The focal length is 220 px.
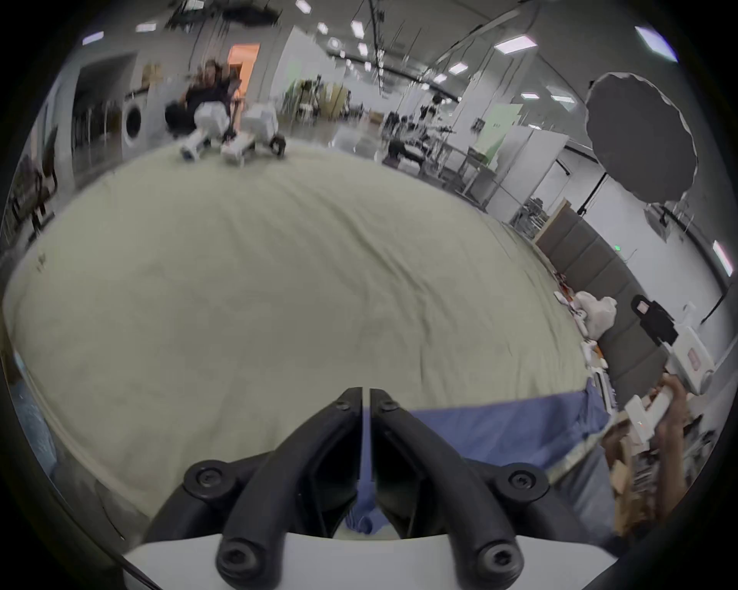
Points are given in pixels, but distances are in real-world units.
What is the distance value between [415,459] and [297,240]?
1.029 ft

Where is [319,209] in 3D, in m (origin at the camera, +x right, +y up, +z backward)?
(-0.096, 0.166, -0.393)

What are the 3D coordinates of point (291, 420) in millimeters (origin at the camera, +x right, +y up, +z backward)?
(-65, -104, -156)

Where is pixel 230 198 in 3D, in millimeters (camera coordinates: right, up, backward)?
(-262, 184, -331)

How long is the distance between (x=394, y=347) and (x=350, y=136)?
4.955m

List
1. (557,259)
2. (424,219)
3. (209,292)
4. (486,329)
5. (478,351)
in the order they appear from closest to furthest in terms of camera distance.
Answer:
1. (209,292)
2. (478,351)
3. (486,329)
4. (424,219)
5. (557,259)

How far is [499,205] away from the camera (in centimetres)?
277.8

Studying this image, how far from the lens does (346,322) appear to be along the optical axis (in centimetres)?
24.4

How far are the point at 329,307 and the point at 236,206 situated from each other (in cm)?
26.6

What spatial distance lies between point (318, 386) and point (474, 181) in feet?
15.512

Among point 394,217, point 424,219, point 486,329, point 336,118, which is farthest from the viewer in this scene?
point 336,118

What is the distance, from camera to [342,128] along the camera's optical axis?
14.264ft

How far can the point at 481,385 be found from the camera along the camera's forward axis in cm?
25.2

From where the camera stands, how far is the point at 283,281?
0.823ft

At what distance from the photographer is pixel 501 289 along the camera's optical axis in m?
0.459

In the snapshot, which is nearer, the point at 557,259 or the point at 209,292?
the point at 209,292

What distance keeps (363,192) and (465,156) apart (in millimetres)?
4537

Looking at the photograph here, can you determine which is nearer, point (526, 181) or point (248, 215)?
point (248, 215)

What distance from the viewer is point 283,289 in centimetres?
24.2

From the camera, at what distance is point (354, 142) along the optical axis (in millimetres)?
3551

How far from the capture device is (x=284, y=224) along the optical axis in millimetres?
326

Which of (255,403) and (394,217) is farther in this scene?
(394,217)

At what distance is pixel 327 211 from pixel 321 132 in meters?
4.383
